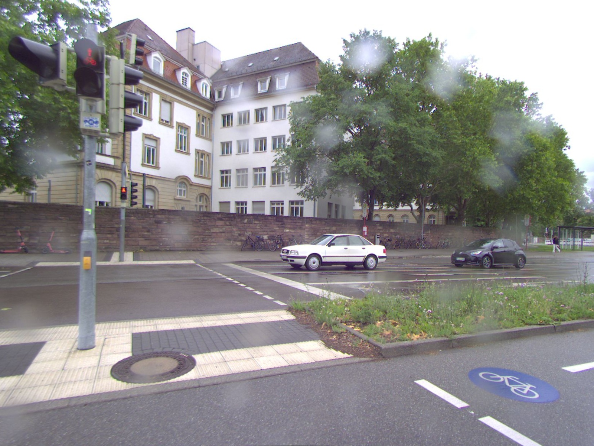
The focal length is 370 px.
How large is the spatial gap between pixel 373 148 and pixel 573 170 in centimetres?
3931

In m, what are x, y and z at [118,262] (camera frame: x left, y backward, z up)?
(7.08, -14.44, -1.51)

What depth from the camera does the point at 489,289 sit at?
23.7ft

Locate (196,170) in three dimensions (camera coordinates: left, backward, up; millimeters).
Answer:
(11197, -40871, 5628)

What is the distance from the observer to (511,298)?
251 inches

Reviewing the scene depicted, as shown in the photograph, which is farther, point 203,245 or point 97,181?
point 97,181

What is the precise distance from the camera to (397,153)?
27.4 meters

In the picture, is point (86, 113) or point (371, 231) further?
point (371, 231)

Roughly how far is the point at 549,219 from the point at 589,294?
6875 cm

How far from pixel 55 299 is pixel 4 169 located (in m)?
6.79

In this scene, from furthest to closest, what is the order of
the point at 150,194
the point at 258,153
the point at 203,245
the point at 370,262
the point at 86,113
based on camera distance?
1. the point at 258,153
2. the point at 150,194
3. the point at 203,245
4. the point at 370,262
5. the point at 86,113

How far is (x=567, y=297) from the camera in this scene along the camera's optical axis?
21.7 feet

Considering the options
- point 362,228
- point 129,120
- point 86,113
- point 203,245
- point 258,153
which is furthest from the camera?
point 258,153

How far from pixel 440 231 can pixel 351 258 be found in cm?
2450

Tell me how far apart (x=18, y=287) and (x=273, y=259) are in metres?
11.0

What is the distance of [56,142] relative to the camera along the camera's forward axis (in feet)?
62.4

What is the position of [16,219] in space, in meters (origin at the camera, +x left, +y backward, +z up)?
(13.00, -16.89, 0.13)

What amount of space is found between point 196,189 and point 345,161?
22.2m

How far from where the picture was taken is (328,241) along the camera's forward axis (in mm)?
13961

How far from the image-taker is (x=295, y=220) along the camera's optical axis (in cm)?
2530

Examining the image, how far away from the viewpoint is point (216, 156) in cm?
4196

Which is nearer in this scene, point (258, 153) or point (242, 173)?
point (258, 153)

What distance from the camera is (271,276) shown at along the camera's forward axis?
34.6ft
